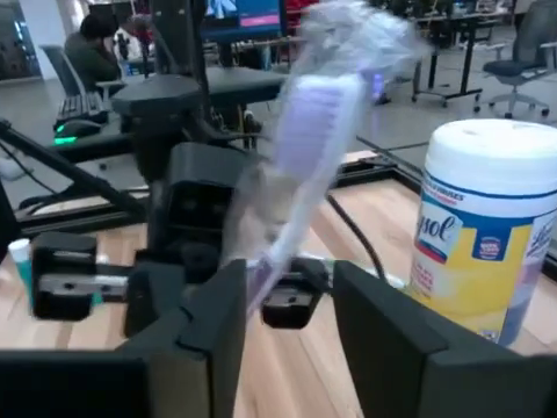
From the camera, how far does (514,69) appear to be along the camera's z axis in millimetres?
4127

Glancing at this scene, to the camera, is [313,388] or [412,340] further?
[313,388]

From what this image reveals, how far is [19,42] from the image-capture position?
4311mm

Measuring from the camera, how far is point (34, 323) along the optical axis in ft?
1.457

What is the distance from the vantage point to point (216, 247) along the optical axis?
0.769ft

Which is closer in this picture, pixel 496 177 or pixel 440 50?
pixel 496 177

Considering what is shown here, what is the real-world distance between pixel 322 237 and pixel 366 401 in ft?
1.707

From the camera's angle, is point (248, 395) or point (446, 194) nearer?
point (446, 194)

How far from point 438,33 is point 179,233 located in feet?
18.476

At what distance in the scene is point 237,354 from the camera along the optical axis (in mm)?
86

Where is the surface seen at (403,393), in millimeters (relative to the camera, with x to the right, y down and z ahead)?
(22, 32, 67)

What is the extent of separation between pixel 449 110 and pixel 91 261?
5.011 meters

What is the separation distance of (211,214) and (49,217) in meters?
0.566

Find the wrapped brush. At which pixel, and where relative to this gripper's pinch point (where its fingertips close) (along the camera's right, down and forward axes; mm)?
(306, 139), offset (5, -38, -3)

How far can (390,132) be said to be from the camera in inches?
158.12

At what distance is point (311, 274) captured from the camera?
0.250 m

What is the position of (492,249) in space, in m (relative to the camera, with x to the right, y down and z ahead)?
(0.174, 0.033, 0.319)

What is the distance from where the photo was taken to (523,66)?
408.8 centimetres
